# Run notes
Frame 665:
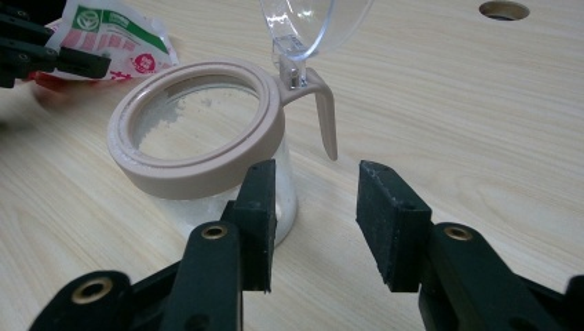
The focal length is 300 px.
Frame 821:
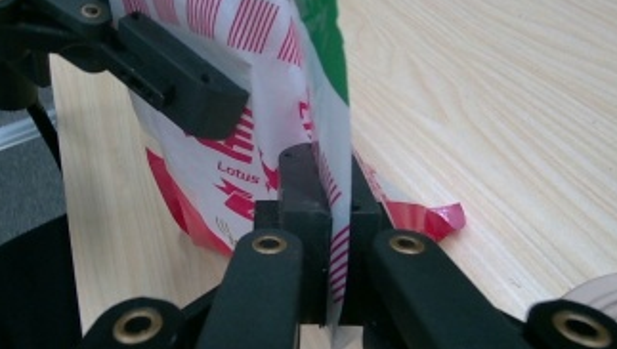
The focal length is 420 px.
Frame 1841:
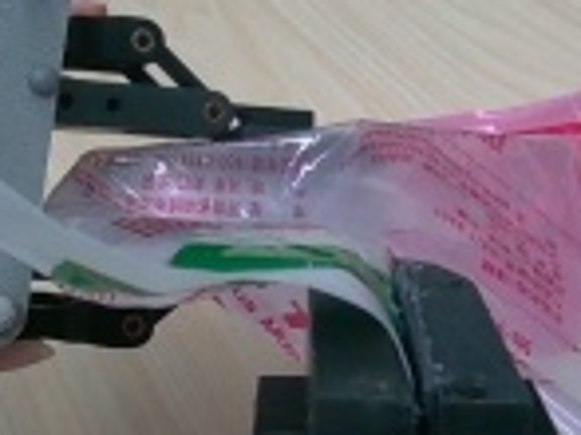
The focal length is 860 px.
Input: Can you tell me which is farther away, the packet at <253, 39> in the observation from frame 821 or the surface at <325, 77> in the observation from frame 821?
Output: the packet at <253, 39> in the observation from frame 821
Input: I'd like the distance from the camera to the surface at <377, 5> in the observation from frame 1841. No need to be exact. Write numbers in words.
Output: four hundred sixty-eight millimetres
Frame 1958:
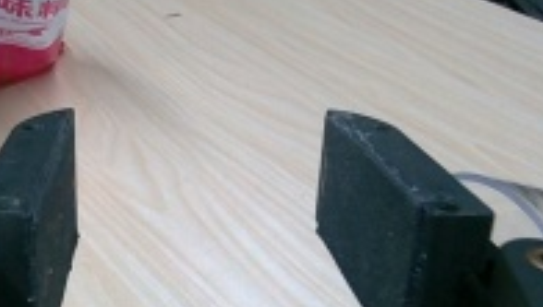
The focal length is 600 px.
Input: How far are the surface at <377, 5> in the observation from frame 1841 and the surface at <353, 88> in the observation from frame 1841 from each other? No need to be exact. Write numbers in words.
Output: seventy-two millimetres
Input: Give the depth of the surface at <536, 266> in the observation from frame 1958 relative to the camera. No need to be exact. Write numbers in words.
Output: seventy-one millimetres
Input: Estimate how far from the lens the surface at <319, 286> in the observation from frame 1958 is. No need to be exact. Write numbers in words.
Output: three hundred thirty-four millimetres
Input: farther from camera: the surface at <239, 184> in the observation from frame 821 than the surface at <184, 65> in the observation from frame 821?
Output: yes
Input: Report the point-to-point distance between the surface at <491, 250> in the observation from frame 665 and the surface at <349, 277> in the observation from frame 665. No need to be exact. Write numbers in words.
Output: one hundred seventeen millimetres
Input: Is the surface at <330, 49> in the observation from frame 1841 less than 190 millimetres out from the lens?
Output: no
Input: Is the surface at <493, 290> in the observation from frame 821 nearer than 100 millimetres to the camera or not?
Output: no
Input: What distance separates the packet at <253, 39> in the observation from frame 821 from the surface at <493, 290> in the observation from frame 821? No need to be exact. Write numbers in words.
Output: one hundred sixty-seven millimetres
